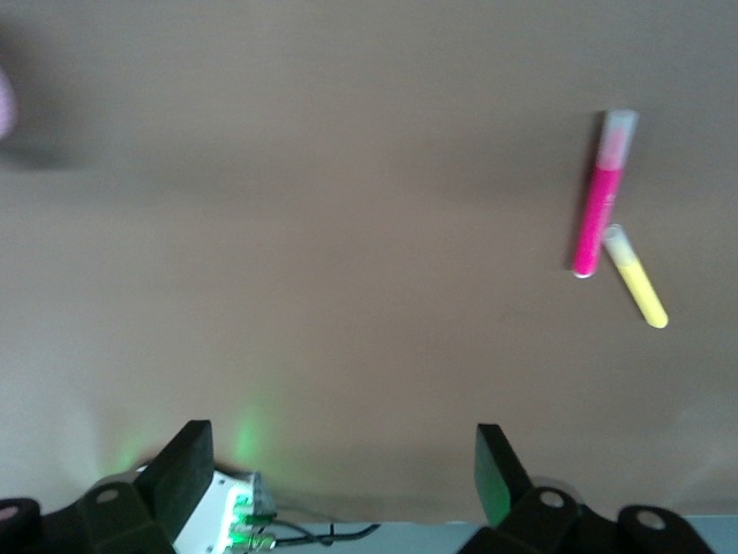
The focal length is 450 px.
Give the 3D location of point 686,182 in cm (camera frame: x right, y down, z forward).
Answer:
(22.0, -6.9, 31.0)

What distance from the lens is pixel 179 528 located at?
130 millimetres

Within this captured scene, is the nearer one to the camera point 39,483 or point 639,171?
point 639,171

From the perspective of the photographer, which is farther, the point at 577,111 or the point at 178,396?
the point at 178,396

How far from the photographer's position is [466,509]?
69.5cm

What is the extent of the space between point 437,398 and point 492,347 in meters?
0.097

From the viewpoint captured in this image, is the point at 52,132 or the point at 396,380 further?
the point at 396,380

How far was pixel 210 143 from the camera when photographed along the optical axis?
0.290 m

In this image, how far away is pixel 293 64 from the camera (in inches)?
10.12

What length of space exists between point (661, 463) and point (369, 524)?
44.6cm

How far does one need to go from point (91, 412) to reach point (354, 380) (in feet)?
1.017

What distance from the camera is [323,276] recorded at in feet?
1.204

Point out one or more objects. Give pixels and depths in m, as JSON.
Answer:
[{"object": "pink marker", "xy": [602, 196], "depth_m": 0.309}]

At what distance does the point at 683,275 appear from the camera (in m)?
0.367

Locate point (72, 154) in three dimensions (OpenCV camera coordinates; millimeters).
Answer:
(-199, -85, 294)

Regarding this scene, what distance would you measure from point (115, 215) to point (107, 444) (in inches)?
14.66

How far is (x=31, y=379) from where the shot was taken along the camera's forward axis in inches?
18.28

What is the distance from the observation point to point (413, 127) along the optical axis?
11.13 inches
